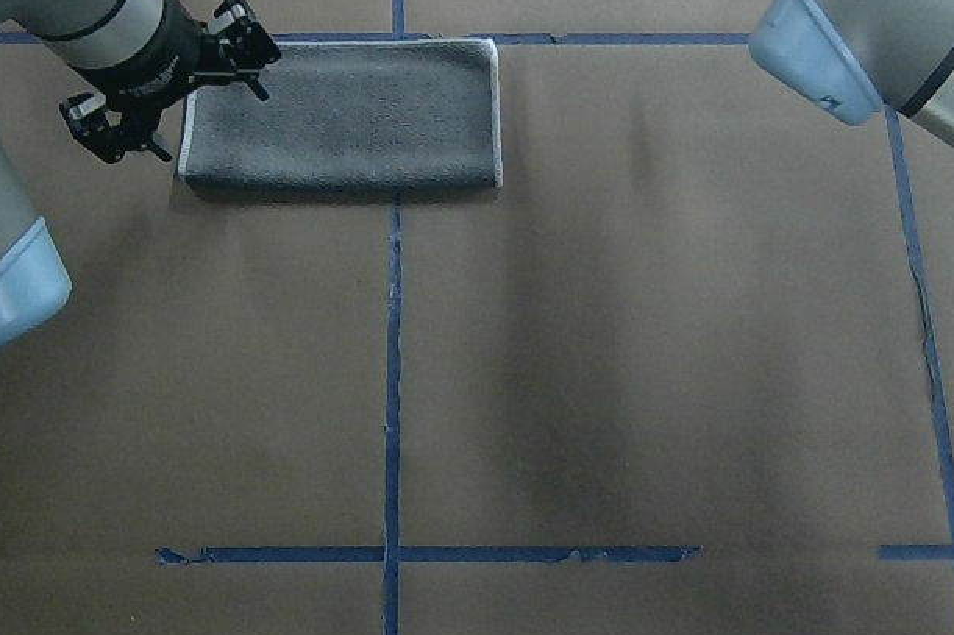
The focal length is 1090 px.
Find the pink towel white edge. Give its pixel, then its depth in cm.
(342, 113), 86.2 cm
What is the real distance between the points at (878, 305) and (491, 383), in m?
0.298
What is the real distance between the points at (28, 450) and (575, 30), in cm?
52.8
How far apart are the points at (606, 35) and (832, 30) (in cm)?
36.9
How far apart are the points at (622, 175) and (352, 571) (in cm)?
35.7
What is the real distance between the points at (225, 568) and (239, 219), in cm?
25.5
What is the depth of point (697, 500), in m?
0.770
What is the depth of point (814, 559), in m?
0.759
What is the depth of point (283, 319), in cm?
81.4
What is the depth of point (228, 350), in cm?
80.6
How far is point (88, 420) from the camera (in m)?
0.789
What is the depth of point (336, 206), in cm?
84.9
